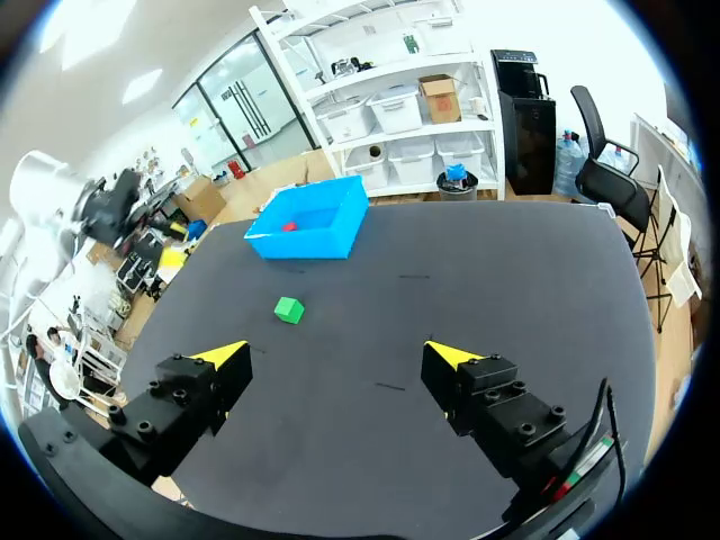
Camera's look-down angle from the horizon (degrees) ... 45 degrees
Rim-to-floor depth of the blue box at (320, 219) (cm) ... 7.0 cm
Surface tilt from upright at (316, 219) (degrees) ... 88 degrees
